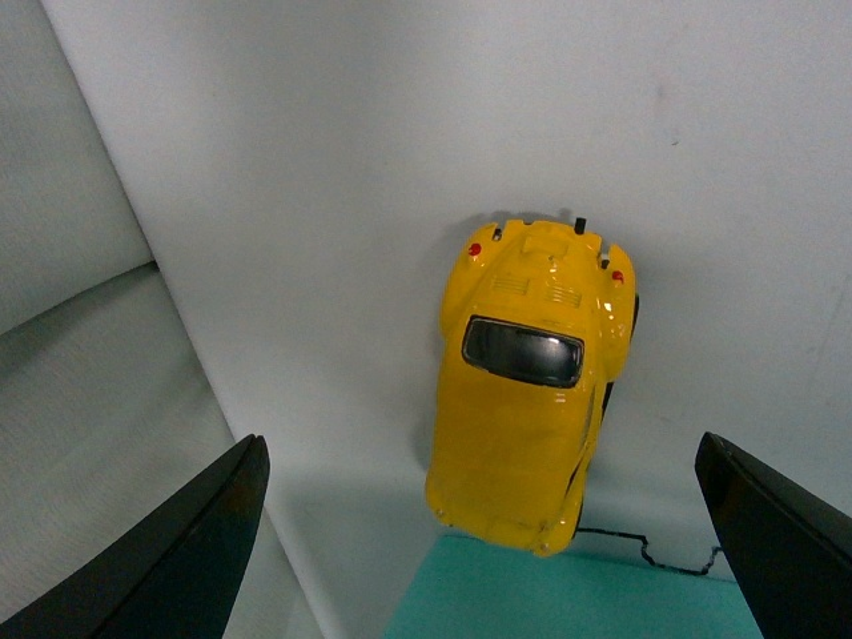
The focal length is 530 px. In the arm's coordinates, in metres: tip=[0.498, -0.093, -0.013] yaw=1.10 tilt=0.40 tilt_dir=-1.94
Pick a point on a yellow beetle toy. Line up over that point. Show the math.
Yellow beetle toy: pixel (533, 386)
Where the gripper would land: (502, 377)
Offset right in the picture ≈ 0.007 m
Offset up in the picture ≈ -0.001 m
Picture right, in the arm's axes = (cos(yaw), sin(yaw)) = (cos(1.10), sin(1.10)) = (0.454, 0.891)
Picture up, in the arm's axes = (-sin(yaw), cos(yaw)) = (-0.891, 0.454)
Move = offset right * picture right + offset up * picture up = 0.007 * (0.454, 0.891) + (-0.001) * (-0.891, 0.454) = (0.004, 0.006) m
Target = tip + move = (0.498, -0.093) + (0.004, 0.006) = (0.502, -0.087) m
Distance to move = sqrt(0.004^2 + 0.006^2) = 0.007 m
Lined up already (within 0.02 m)? 0.007 < 0.02, so yes
